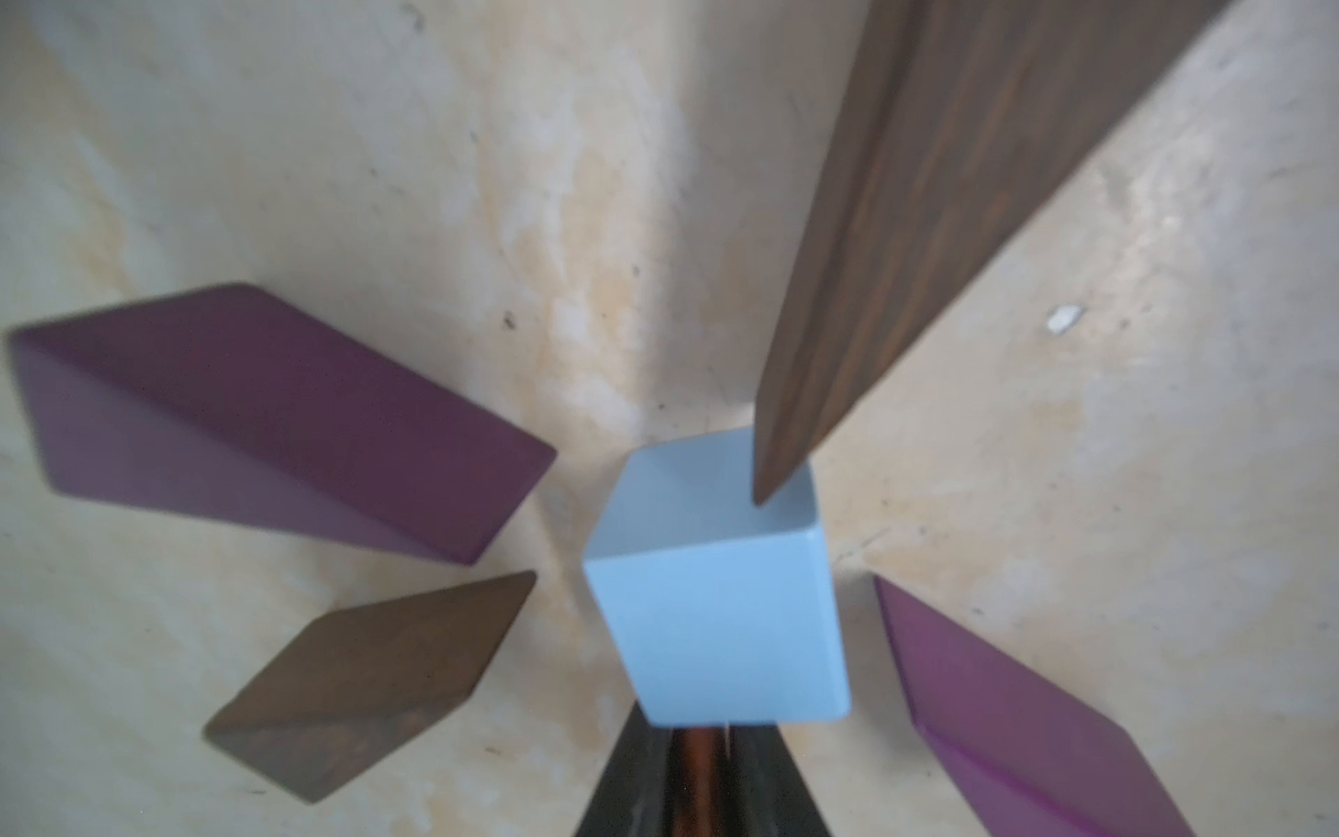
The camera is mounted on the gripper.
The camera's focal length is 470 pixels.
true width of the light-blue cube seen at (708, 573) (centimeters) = 2.8
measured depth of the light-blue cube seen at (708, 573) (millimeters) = 54
